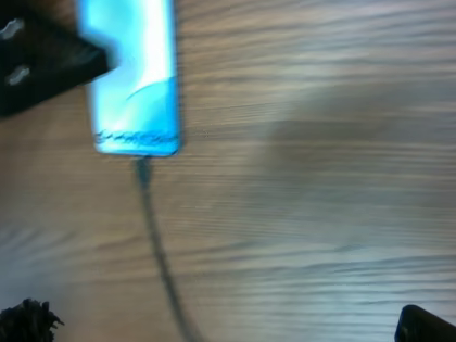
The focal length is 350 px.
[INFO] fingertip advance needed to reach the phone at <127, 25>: 21 cm
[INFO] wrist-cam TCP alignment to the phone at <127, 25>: left by 7 cm, then up by 8 cm
